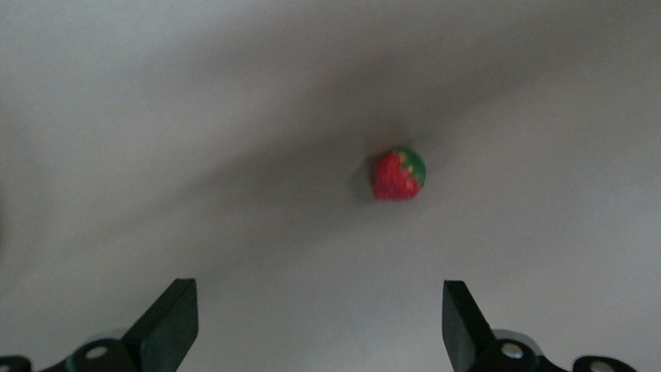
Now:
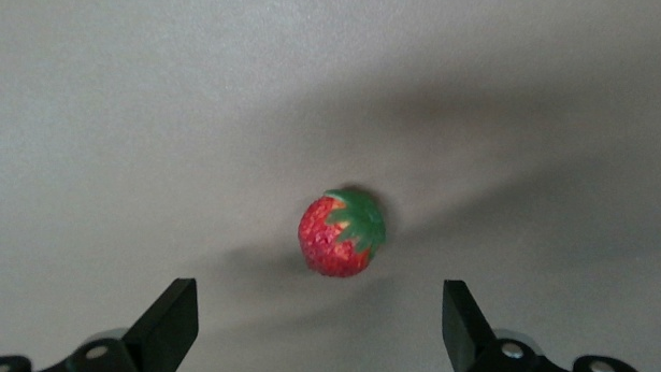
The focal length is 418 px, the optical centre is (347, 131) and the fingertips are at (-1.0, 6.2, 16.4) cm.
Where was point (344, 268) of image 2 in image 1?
[409, 195]
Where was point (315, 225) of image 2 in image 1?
[392, 172]
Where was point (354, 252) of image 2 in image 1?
[416, 185]
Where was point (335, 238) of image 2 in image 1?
[406, 178]
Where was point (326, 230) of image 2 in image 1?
[400, 175]
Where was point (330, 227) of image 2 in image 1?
[403, 173]
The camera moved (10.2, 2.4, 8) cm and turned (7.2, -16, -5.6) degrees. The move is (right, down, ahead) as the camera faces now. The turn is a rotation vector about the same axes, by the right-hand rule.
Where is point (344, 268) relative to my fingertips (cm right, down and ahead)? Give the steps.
In image 1: (409, 195)
Lens distortion: small
With the camera's turn undone = (409, 195) rotated by (-7.2, 16, 5.6) degrees = (530, 271)
Parallax in x = 530 - 344 = 186 px
Pixels from centre = 530 - 347 = 183 px
Depth = (focal length · move right - pixels from centre · move ahead) / parallax = (418 · 10.2 - 183 · 8) / 186 = (4263.6 - 1464) / 186 = 2799.6 / 186 = 15.1 cm
Right of the camera = (x - centre x) · depth / focal length = (344 - 347) · 15.1 / 418 = -0.1 cm
Down from the camera = (y - centre y) · depth / focal length = (268 - 131) · 15.1 / 418 = 4.9 cm
Offset = (right, down, depth) - fingertips = (-0.1, 4.9, 15.1) - (-1.0, 6.2, 16.4) = (0.9, -1.3, -1.3) cm
Is that point where the fingertips would close? maybe
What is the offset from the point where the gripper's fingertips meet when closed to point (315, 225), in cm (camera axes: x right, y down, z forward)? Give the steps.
In image 1: (392, 172)
Lens distortion: small
With the camera's turn undone = (392, 172) rotated by (-7.2, 16, 5.6) degrees = (512, 242)
Parallax in x = 512 - 315 = 197 px
Pixels from centre = 512 - 347 = 165 px
Depth = (focal length · move right - pixels from centre · move ahead) / parallax = (418 · 10.2 - 165 · 8) / 197 = (4263.6 - 1320) / 197 = 2943.6 / 197 = 14.9 cm
Right of the camera = (x - centre x) · depth / focal length = (315 - 347) · 14.9 / 418 = -1.1 cm
Down from the camera = (y - centre y) · depth / focal length = (225 - 131) · 14.9 / 418 = 3.4 cm
Offset = (right, down, depth) - fingertips = (-1.1, 3.4, 14.9) - (-1.0, 6.2, 16.4) = (-0.1, -2.8, -1.5) cm
Is that point where the fingertips would close? no
